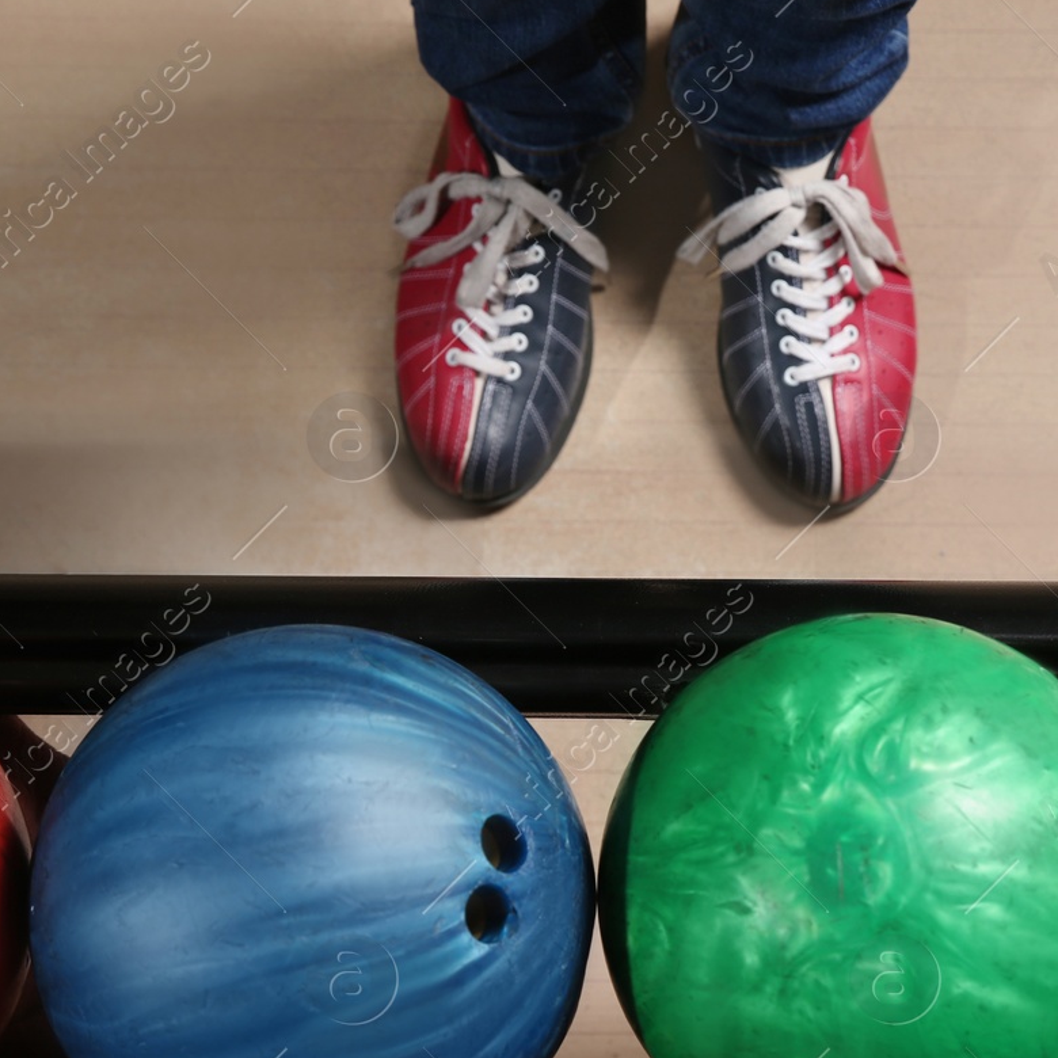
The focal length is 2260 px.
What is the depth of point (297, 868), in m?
0.84
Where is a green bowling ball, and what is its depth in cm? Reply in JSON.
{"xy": [879, 893], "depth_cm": 85.3}
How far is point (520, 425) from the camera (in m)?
1.20
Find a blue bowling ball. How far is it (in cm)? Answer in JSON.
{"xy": [309, 906], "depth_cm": 83.8}
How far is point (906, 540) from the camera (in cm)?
121.7
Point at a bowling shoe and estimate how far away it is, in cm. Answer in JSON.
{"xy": [490, 318], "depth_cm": 120.9}
